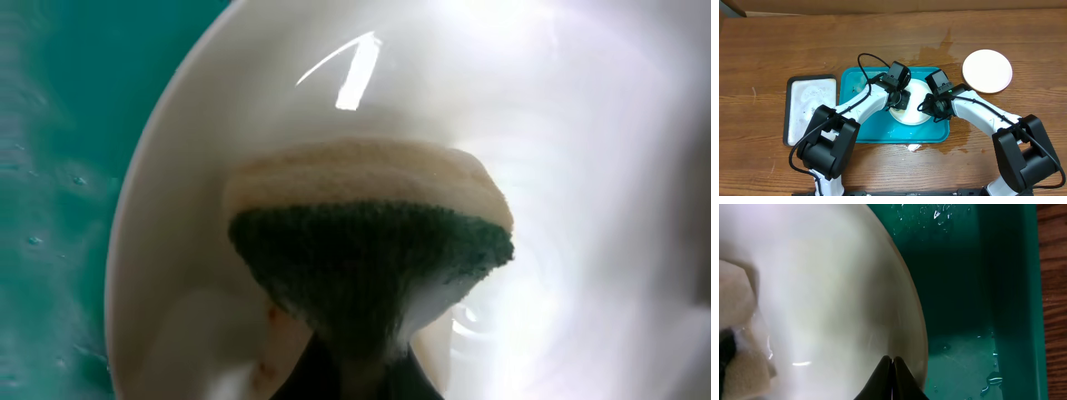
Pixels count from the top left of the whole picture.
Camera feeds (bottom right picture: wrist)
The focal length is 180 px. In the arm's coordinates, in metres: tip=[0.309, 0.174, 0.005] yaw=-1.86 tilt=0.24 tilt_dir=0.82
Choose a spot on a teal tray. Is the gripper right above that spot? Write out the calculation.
Teal tray: pixel (958, 285)
Where the gripper would land: (894, 357)
Gap right in the image ≈ 0.031 m
Gap up in the image ≈ 0.043 m
Image right, in the arm's axes = (cos(yaw), sin(yaw)) = (cos(-1.86), sin(-1.86)) = (-0.285, -0.958)
Image up, in the arm's axes = (-sin(yaw), cos(yaw)) = (0.958, -0.285)
Move = gap right · image right + gap up · image up = 0.031 · (-0.285, -0.958) + 0.043 · (0.958, -0.285) = (0.032, -0.042) m
Goal = tip + move = (0.309, 0.174) + (0.032, -0.042) = (0.341, 0.132) m
Distance to move = √(0.032² + (-0.042)²) = 0.053 m
Lined up (within 0.02 m)? 0.053 ≥ 0.02, so no
